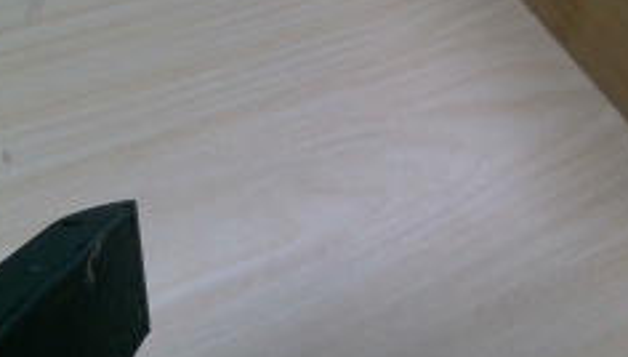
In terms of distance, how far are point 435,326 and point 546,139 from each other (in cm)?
7.9

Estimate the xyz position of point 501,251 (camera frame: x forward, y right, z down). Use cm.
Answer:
(17.3, 5.8, 2.2)

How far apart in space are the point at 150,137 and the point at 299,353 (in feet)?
0.32

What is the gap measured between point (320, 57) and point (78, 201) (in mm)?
101

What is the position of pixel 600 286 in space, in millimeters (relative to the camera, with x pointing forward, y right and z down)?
(164, 85, 32)

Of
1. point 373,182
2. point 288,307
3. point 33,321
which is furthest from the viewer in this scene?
point 373,182

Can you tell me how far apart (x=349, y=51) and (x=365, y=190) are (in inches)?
2.53

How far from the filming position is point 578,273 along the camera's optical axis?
0.546 ft

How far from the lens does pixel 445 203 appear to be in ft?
0.60

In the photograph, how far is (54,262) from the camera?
74mm

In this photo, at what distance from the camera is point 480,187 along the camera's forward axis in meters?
0.19

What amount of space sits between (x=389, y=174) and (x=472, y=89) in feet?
0.16

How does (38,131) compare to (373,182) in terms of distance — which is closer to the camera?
(373,182)

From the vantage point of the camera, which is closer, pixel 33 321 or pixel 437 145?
pixel 33 321

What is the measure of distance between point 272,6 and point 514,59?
101 millimetres

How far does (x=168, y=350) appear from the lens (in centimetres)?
16.5

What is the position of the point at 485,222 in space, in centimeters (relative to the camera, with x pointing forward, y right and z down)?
(17.9, 5.4, 1.4)

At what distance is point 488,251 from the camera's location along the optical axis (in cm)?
17.3

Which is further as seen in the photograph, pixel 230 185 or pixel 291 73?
pixel 291 73

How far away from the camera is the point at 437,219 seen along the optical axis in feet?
0.59

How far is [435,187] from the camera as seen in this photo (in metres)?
0.19

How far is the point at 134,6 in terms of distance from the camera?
9.86 inches

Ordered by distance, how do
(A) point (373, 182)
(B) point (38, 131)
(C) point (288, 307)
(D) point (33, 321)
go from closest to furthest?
(D) point (33, 321), (C) point (288, 307), (A) point (373, 182), (B) point (38, 131)
